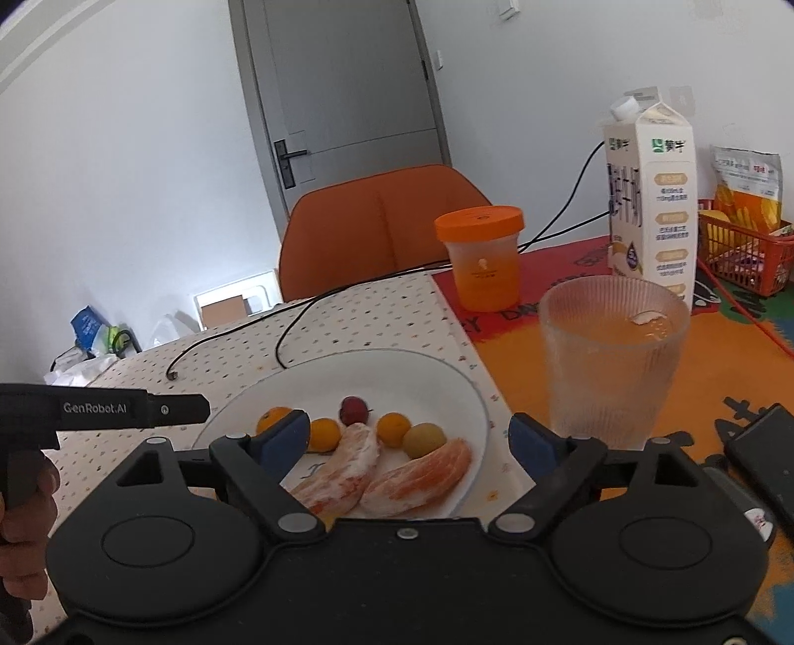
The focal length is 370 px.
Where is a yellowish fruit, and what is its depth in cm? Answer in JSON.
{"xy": [424, 439], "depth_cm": 21.8}
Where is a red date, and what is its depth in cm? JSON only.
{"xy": [353, 409], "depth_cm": 26.3}
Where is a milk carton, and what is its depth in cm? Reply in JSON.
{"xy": [650, 203], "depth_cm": 26.3}
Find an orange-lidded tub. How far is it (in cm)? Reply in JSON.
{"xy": [481, 258], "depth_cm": 38.9}
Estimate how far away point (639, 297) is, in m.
0.20
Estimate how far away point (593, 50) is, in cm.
55.3
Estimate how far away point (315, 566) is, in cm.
4.6
